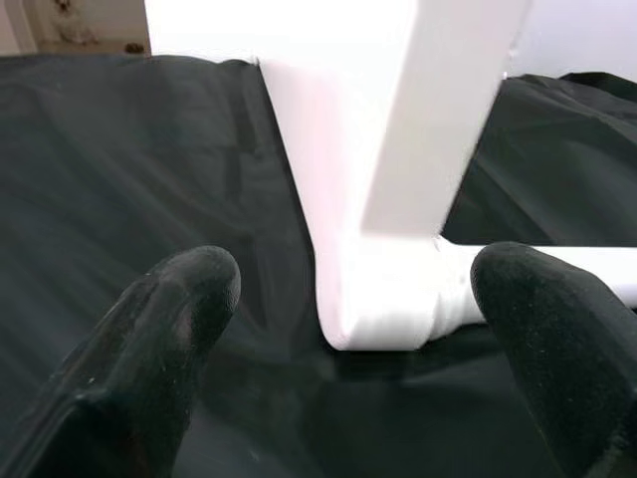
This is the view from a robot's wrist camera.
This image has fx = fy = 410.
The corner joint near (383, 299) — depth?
15 centimeters
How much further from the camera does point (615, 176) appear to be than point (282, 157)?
5 centimeters
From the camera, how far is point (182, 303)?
7 centimeters
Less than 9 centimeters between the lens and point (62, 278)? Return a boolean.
False
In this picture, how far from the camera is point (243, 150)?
31 centimeters
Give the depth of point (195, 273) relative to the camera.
8 centimeters
